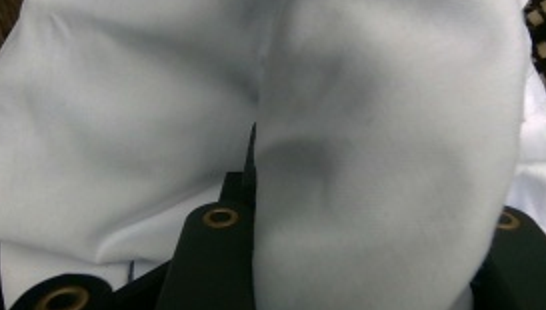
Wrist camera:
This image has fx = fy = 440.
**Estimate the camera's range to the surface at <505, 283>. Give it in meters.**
About 0.063 m.

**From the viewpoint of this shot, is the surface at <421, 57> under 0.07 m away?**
Yes.

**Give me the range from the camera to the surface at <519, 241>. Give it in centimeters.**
About 7.4 cm.

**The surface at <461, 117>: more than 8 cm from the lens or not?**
No.

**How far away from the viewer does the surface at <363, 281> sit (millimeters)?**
About 60 mm.

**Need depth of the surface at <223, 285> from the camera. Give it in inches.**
About 2.6 in.

